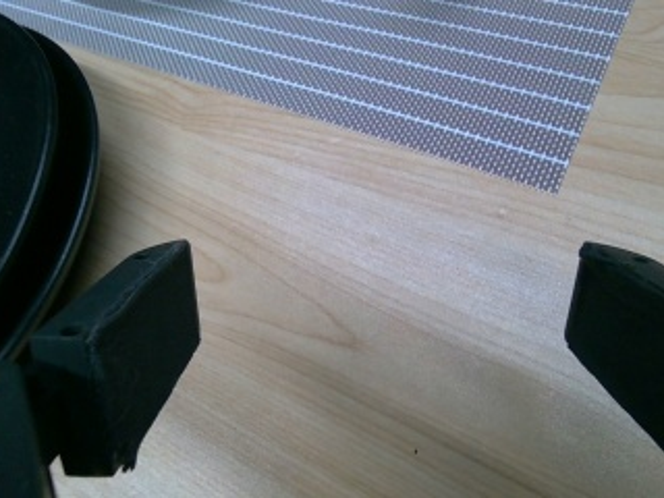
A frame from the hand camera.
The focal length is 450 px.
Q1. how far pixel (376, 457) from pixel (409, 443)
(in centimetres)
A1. roughly 0.9cm

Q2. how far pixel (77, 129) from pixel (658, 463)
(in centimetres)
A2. roughly 19.1cm

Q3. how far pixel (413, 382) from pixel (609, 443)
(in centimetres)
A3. roughly 4.9cm

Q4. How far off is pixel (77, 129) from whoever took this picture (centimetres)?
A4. roughly 15.0cm

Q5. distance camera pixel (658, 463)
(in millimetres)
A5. roughly 105mm

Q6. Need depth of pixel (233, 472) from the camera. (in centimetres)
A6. roughly 12.2cm

